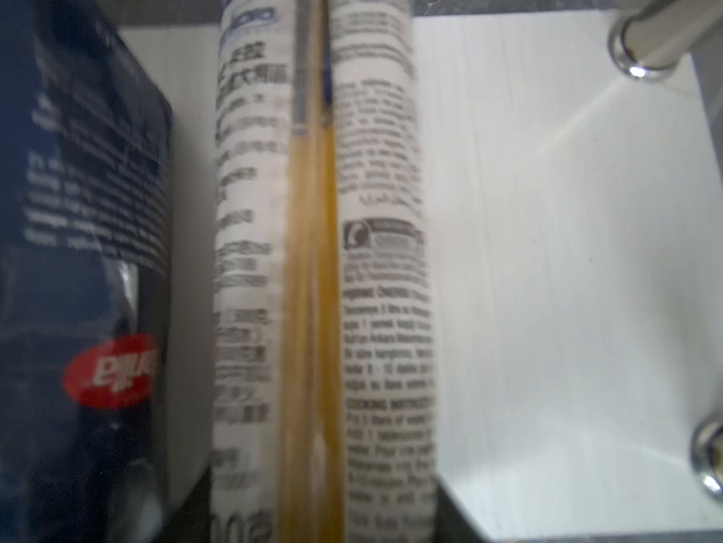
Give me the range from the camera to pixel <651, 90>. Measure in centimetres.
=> 15.1 centimetres
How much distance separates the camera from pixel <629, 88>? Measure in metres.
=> 0.149 metres
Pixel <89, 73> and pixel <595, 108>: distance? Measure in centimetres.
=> 18.5 centimetres
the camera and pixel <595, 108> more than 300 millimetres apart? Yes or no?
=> No
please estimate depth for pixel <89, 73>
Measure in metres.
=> 0.065 metres
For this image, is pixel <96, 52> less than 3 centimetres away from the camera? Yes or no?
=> No
